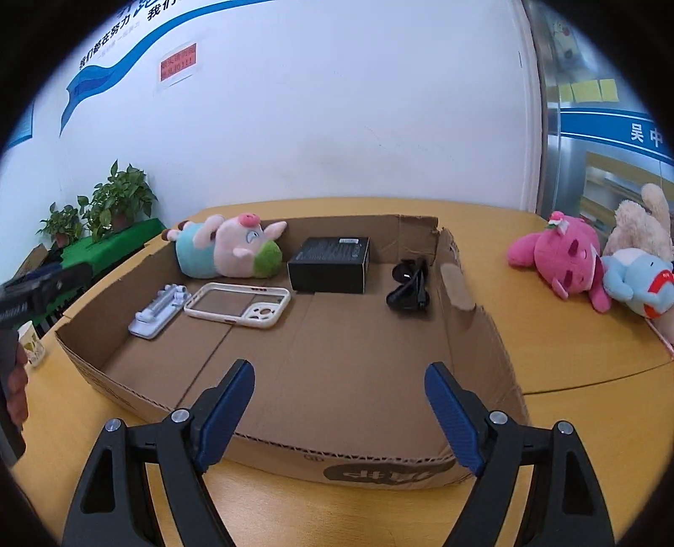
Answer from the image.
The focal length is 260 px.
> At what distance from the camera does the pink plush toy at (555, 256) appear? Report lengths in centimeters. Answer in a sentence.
Measured from the camera, the pink plush toy at (555, 256) is 29.7 cm away.
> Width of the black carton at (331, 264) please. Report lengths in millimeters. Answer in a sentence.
The black carton at (331, 264) has a width of 105 mm.
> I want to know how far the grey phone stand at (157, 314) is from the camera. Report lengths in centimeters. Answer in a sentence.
Measured from the camera, the grey phone stand at (157, 314) is 30.3 cm away.
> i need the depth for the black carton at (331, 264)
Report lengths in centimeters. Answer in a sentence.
From the lens, the black carton at (331, 264) is about 32.8 cm away.
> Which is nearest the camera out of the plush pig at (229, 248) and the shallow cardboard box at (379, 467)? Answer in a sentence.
For the plush pig at (229, 248) versus the shallow cardboard box at (379, 467), closer to the camera is the shallow cardboard box.
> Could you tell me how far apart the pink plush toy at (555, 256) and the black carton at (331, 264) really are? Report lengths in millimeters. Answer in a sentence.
The estimated distance from the black carton at (331, 264) to the pink plush toy at (555, 256) is 350 mm.
